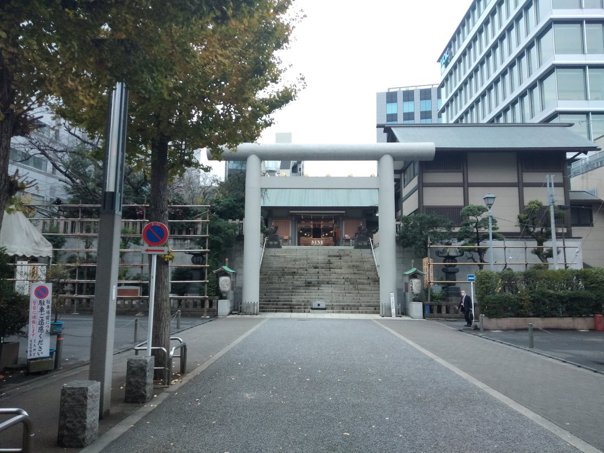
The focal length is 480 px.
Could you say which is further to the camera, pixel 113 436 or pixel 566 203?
pixel 566 203

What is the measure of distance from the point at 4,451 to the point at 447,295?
22.7m

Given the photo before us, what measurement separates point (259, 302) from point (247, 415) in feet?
63.2

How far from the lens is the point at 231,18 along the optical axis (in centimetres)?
743

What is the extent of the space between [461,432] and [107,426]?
429cm

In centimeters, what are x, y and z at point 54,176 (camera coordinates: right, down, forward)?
(-1919, -388, 3688)

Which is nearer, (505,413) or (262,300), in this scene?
(505,413)

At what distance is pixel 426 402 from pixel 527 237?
23.4 m

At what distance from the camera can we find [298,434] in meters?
5.55

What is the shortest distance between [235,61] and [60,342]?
6.68m

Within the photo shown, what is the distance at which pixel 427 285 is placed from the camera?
78.0 ft

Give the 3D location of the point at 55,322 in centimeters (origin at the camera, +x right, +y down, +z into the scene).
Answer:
(-557, 217, 1073)

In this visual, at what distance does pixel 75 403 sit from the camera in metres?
5.18

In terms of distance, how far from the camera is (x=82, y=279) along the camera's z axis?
2505 cm

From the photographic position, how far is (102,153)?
10127mm

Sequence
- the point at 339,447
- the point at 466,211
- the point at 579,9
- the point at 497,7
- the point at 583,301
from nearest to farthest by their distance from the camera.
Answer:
1. the point at 339,447
2. the point at 583,301
3. the point at 466,211
4. the point at 579,9
5. the point at 497,7

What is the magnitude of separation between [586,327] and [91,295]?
22282 millimetres

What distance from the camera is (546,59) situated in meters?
43.2

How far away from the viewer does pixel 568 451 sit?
16.7 ft

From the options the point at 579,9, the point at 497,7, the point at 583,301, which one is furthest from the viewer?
the point at 497,7

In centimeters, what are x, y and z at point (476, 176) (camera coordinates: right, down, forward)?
(1051, -302, 2884)

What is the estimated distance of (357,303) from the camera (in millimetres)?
25710

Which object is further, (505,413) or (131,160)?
(131,160)
